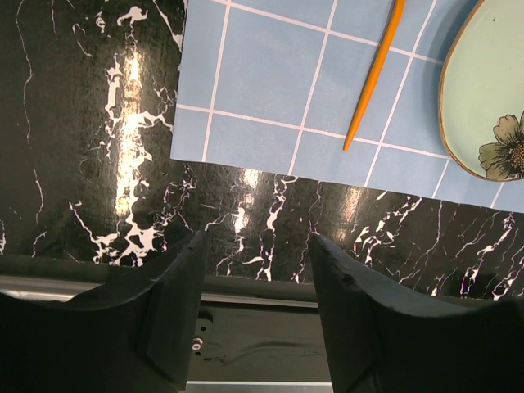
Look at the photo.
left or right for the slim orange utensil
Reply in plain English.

right

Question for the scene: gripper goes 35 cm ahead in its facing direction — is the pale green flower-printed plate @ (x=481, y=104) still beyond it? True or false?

false

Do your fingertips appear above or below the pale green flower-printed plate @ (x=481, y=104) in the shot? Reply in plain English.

The fingertips appear below the pale green flower-printed plate @ (x=481, y=104) in the shot.

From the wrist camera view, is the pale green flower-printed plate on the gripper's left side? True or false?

false

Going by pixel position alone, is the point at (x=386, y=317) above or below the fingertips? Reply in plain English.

The point at (x=386, y=317) appears below the fingertips in the image.

